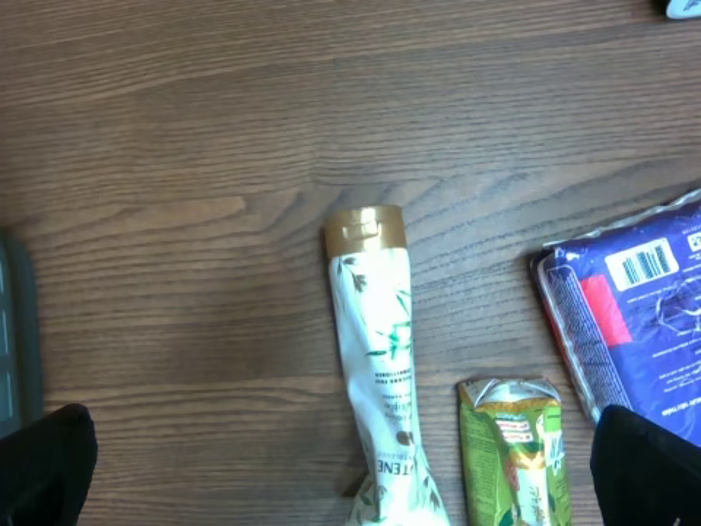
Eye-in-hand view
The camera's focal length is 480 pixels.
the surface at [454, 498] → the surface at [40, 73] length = 16.1 inches.
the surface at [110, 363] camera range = 12.4 inches.
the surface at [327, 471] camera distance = 12.0 inches.
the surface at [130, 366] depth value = 12.4 inches.
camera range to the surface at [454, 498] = 11.9 inches.
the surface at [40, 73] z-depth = 13.1 inches.
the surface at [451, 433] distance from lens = 12.0 inches.
